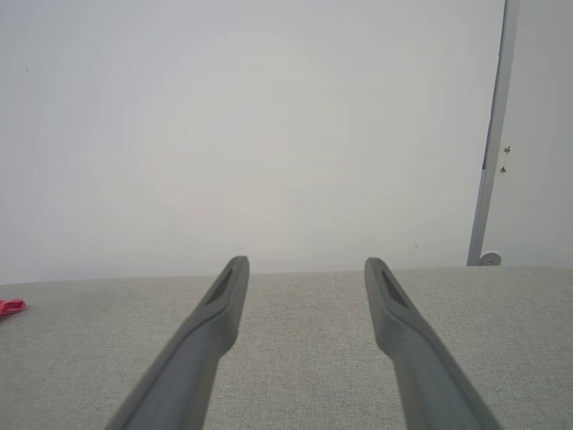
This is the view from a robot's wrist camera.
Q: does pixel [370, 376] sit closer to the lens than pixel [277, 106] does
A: Yes
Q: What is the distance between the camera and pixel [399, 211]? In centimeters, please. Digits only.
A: 52.8
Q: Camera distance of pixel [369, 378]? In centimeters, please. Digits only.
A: 24.9
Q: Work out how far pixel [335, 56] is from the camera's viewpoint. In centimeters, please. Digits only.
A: 45.1
